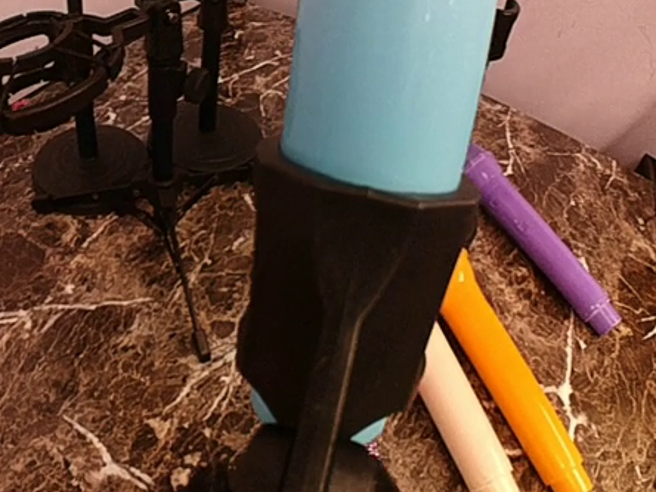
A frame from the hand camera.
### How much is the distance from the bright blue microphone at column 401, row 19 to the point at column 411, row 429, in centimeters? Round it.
Approximately 31 cm.

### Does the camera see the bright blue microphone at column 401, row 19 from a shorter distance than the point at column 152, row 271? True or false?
True

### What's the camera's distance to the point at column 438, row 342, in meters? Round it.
0.34 m or so.

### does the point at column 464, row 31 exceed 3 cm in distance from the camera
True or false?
True

